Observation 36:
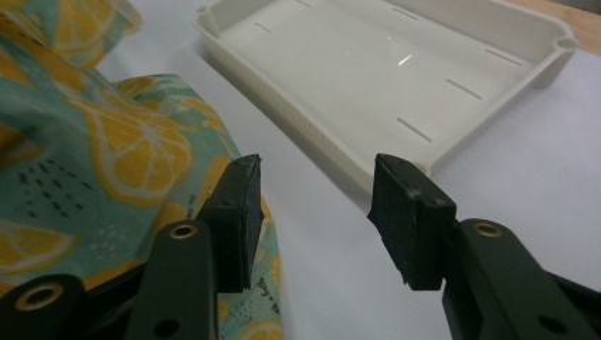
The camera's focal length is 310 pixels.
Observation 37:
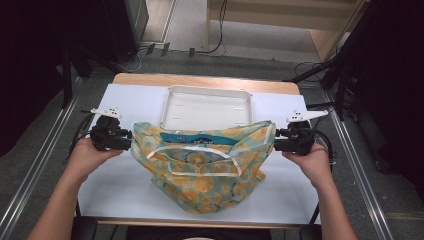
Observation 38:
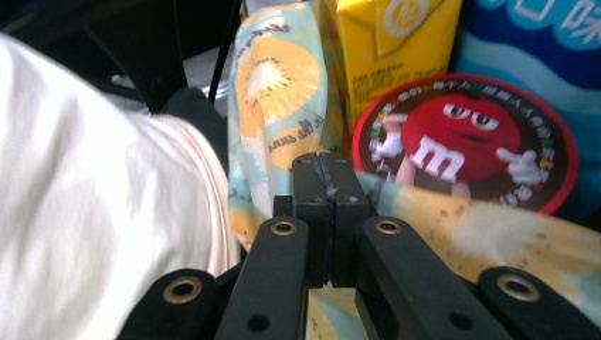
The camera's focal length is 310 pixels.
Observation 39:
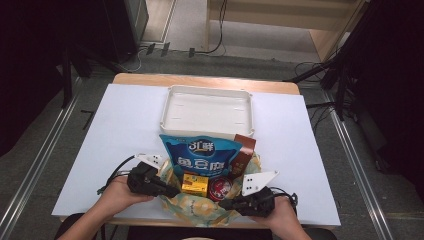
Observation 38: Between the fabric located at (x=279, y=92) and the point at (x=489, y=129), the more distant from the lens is the fabric located at (x=279, y=92).
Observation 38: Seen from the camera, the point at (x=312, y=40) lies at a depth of 129 mm.
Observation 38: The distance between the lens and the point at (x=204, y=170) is 222 mm.
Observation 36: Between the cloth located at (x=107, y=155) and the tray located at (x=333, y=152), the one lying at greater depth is the tray.
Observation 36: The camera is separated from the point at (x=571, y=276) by 182 mm.
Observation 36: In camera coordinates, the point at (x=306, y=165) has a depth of 261 mm.
